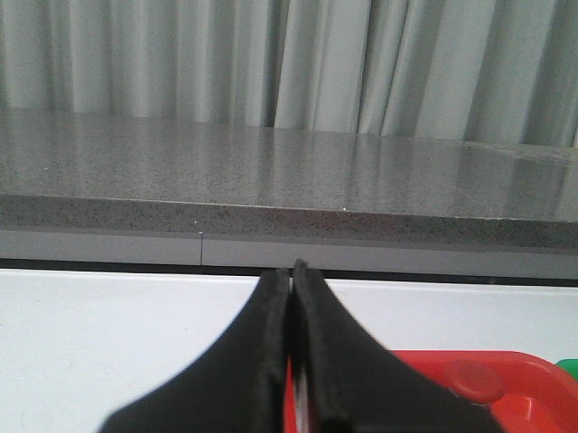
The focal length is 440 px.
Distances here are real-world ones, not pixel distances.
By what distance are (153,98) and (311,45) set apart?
15.89 inches

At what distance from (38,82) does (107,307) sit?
80.1 centimetres

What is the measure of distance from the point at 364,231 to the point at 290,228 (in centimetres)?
9.5

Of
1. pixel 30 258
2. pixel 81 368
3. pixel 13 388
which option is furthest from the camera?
pixel 30 258

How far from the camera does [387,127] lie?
111.1 cm

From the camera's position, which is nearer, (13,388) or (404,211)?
(13,388)

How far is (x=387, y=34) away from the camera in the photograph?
102.9 cm

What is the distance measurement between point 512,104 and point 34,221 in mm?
1052

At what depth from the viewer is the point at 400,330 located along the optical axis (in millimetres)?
487

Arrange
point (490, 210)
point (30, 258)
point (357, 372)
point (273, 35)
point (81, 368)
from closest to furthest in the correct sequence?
1. point (357, 372)
2. point (81, 368)
3. point (30, 258)
4. point (490, 210)
5. point (273, 35)

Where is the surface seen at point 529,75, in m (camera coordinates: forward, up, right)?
(1.069, 0.290, 0.574)

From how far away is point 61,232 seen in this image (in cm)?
54.8

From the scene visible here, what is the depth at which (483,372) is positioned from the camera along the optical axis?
0.401 m

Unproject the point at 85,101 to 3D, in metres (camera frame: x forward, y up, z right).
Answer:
(1.069, 0.228, -0.490)

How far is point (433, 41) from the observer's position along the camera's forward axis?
105.4cm

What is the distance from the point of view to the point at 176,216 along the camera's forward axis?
0.545 meters

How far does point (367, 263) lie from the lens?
595mm

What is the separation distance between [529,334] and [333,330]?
1.664ft

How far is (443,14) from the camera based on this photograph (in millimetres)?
1035

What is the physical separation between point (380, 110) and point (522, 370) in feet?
2.592

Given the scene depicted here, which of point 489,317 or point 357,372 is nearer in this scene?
point 357,372

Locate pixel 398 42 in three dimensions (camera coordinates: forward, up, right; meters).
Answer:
(1.055, 0.364, 0.258)

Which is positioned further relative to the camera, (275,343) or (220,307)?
(220,307)
